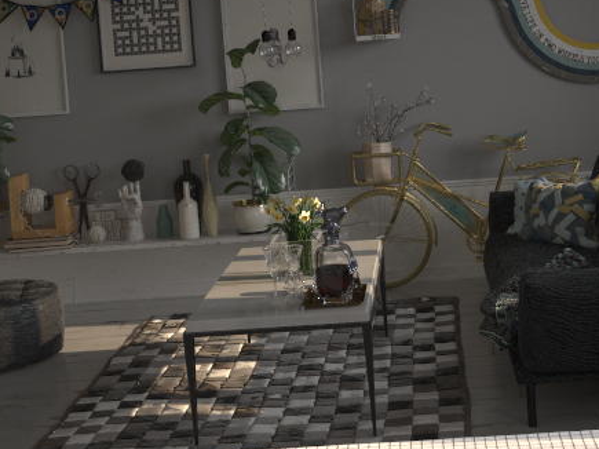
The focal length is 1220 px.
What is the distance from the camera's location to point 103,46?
741 cm

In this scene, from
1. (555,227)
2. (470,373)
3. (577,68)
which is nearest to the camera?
(470,373)

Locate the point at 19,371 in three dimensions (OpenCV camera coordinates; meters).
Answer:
(-1.38, 0.71, 6.31)

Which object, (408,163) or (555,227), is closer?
(555,227)

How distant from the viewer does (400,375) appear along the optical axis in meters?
5.61

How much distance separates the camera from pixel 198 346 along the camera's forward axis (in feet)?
20.9

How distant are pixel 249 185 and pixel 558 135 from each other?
189 cm

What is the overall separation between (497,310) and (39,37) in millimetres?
3731

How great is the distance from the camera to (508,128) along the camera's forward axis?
7.28 m

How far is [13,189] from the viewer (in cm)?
738

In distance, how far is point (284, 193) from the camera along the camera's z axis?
746 centimetres

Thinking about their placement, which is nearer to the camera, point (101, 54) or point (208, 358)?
point (208, 358)

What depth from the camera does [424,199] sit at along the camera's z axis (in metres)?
7.40

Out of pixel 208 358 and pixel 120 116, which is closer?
pixel 208 358

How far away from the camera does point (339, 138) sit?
7.39 metres

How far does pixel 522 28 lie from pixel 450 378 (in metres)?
2.55

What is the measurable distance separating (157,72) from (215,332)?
2.96 m

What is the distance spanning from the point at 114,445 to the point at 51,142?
9.84ft

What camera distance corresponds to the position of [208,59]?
291 inches

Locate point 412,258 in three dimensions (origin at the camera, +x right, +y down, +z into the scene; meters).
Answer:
(0.69, 0.20, 7.47)

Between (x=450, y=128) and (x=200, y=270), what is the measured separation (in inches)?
69.3

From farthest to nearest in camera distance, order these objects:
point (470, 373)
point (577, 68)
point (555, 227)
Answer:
point (577, 68) → point (555, 227) → point (470, 373)

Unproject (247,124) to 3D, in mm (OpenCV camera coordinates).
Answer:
(-318, -607, 7434)
